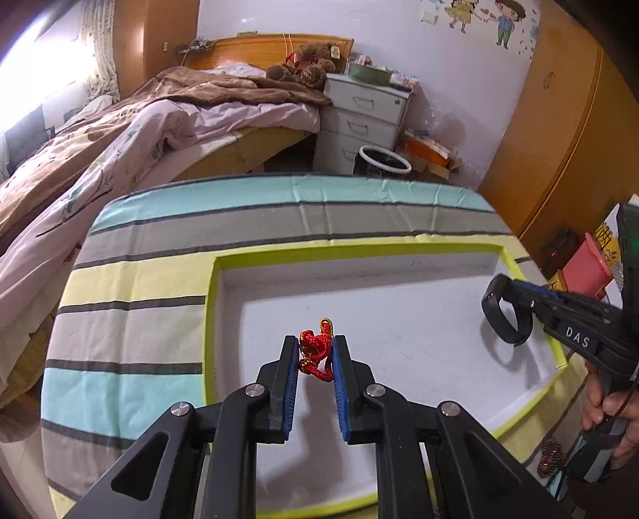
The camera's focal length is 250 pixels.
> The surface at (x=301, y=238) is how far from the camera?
21.5 cm
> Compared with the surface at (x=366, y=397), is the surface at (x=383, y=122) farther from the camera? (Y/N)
Y
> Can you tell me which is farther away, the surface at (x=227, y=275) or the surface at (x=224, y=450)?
the surface at (x=227, y=275)
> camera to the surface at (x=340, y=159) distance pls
117.3 cm
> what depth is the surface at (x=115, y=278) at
15.8 cm
